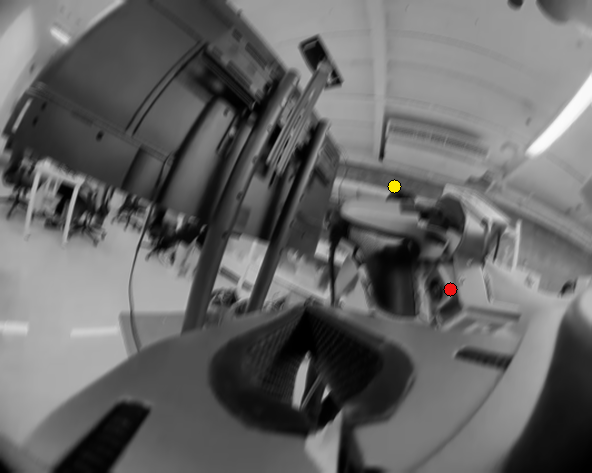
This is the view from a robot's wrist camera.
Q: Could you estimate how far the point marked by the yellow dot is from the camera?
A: It's roughly 2.22 meters from the lens.
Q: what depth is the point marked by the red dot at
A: Somewhere near 0.10 meters.
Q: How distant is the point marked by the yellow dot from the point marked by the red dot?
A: roughly 2.62 meters
